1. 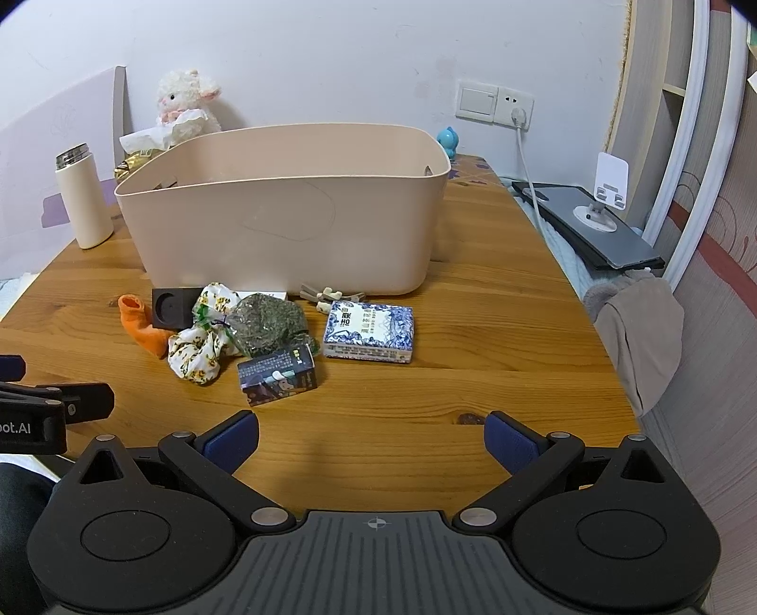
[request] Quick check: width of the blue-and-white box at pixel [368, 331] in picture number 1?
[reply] Measured across, the blue-and-white box at pixel [368, 331] in picture number 1 comes to 6 cm.
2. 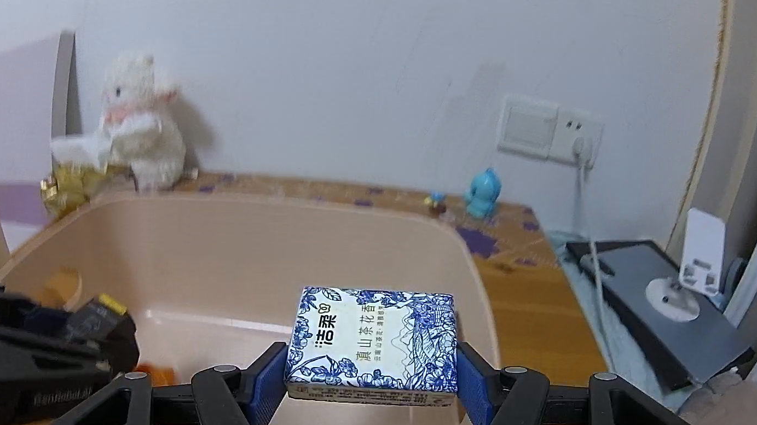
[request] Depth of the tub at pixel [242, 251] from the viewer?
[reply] The estimated depth of the tub at pixel [242, 251] from the camera is 31 cm.
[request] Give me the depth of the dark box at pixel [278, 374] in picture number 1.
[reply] The picture puts the dark box at pixel [278, 374] in picture number 1 at a depth of 22 cm.
